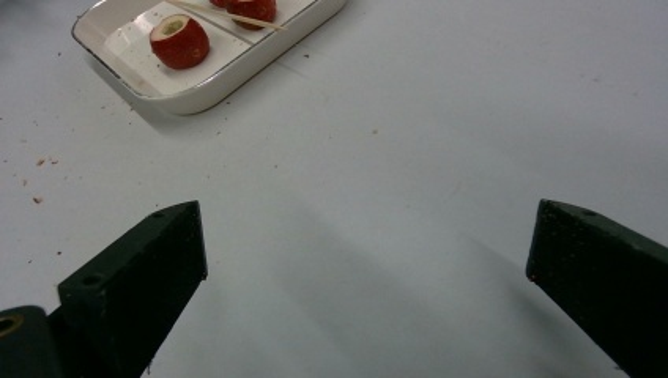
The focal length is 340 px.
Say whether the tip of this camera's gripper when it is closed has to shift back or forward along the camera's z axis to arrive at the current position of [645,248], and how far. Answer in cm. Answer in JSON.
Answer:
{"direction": "back", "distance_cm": 5.1}

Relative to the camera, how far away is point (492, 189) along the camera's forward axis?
126 mm

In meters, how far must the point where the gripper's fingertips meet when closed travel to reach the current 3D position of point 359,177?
0.030

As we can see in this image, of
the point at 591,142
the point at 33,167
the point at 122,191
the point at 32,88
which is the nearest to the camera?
the point at 591,142

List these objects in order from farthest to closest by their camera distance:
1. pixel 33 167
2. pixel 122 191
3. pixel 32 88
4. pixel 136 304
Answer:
pixel 32 88 → pixel 33 167 → pixel 122 191 → pixel 136 304

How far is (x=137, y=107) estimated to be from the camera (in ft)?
0.638

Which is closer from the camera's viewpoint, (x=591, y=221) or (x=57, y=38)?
(x=591, y=221)

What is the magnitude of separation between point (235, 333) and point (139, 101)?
15.2 cm

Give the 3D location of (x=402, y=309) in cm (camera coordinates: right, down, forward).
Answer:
(2.2, 3.9, 10.9)

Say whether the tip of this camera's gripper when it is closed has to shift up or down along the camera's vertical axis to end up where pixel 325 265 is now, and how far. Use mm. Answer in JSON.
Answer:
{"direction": "down", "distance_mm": 21}

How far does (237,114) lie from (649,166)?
0.173 metres

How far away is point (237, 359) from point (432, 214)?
0.083m

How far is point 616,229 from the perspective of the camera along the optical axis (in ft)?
0.222

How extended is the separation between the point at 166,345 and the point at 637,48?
8.90 inches

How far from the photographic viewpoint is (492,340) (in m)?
0.100

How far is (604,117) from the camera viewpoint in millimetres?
134

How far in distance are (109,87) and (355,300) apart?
20.4 centimetres

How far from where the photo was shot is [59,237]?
152mm

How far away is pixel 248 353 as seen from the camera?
4.34 inches

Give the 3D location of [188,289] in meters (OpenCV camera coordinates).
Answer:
(-0.035, 0.024, 0.082)

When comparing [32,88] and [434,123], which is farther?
[32,88]

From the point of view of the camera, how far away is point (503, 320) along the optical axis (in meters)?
0.102

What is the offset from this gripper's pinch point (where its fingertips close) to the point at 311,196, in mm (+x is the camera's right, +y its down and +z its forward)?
(-18, -3, 27)

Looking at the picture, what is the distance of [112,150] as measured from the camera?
179 millimetres

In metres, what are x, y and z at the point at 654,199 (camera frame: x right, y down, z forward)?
(0.107, 0.004, 0.114)

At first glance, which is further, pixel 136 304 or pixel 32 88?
pixel 32 88

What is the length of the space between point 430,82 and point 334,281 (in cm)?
10.4
